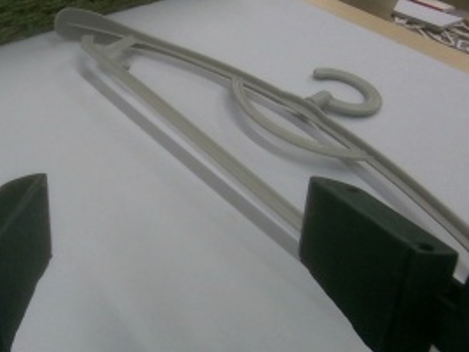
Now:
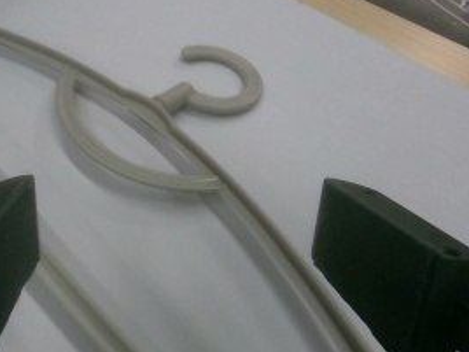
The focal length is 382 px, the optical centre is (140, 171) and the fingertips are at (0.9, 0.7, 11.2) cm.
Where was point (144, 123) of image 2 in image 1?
[298, 116]
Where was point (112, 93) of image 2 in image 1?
[272, 95]
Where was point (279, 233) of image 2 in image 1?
[418, 189]
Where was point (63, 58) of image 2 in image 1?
[232, 69]
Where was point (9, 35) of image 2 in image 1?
[187, 52]
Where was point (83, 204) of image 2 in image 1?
[265, 164]
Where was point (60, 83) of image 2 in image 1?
[232, 85]
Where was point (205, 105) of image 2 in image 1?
[342, 108]
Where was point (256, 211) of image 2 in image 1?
[399, 172]
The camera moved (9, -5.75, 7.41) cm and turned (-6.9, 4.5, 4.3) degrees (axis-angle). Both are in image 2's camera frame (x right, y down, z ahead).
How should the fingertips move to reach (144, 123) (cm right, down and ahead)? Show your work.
In image 1: (298, 116)
Lens distortion: small
Corrected for the turn = (298, 116) rotated by (6.9, -4.5, -4.3) degrees = (261, 60)
Parallax in x = 261 - 144 = 117 px
Pixels from centre = 261 - 140 = 121 px
Depth = (focal length · move right - pixels from centre · move ahead) / parallax = (382 · 9 - 121 · 7.41) / 117 = (3438 - 896.61) / 117 = 2541.39 / 117 = 21.7 cm
Right of the camera = (x - centre x) · depth / focal length = (144 - 140) · 21.7 / 382 = 0.2 cm
Down from the camera = (y - centre y) · depth / focal length = (123 - 171) · 21.7 / 382 = -2.7 cm
Offset = (right, down, depth) - fingertips = (0.2, -2.7, 21.7) - (0.9, 0.7, 11.2) = (-0.7, -3.4, 10.5) cm
If I closed now, would that point be between the fingertips? no
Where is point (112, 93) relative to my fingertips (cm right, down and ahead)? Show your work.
In image 1: (272, 95)
Lens distortion: small
Corrected for the turn = (272, 95) rotated by (6.9, -4.5, -4.3) degrees = (235, 39)
Parallax in x = 235 - 112 = 123 px
Pixels from centre = 235 - 140 = 95 px
Depth = (focal length · move right - pixels from centre · move ahead) / parallax = (382 · 9 - 95 · 7.41) / 123 = (3438 - 703.95) / 123 = 2734.05 / 123 = 22.2 cm
Right of the camera = (x - centre x) · depth / focal length = (112 - 140) · 22.2 / 382 = -1.6 cm
Down from the camera = (y - centre y) · depth / focal length = (93 - 171) · 22.2 / 382 = -4.5 cm
Offset = (right, down, depth) - fingertips = (-1.6, -4.5, 22.2) - (0.9, 0.7, 11.2) = (-2.5, -5.2, 11.0) cm
If I closed now, would that point be between the fingertips? no
